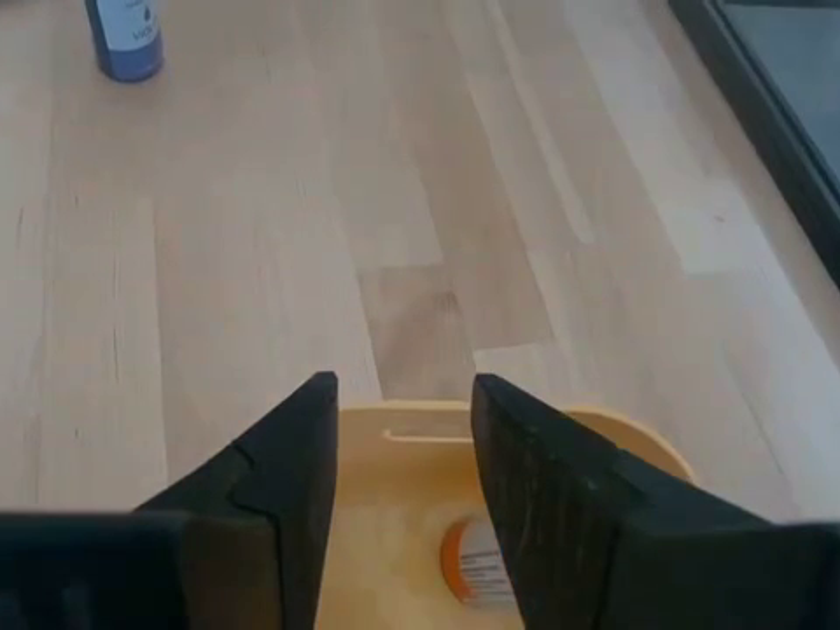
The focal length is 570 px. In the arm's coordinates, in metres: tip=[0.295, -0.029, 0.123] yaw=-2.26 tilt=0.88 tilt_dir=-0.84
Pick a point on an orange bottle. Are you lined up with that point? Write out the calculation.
Orange bottle: at (464, 559)
Where the gripper would land if it went straight down: (318, 524)
Offset right in the picture ≈ 0.055 m
Offset up in the picture ≈ -0.013 m
Picture right, in the arm's axes = (cos(yaw), sin(yaw)) = (cos(-2.26), sin(-2.26)) = (-0.636, -0.772)
Picture up, in the arm's axes = (-sin(yaw), cos(yaw)) = (0.772, -0.636)
Move = offset right × picture right + offset up × picture up = 0.055 × (-0.636, -0.772) + (-0.013) × (0.772, -0.636) = (-0.045, -0.034) m
New position = tip + move = (0.295, -0.029) + (-0.045, -0.034) = (0.250, -0.063) m
Distance to move = √((-0.045)² + (-0.034)²) = 0.056 m
Lined up (within 0.02 m)? 0.056 ≥ 0.02, so no
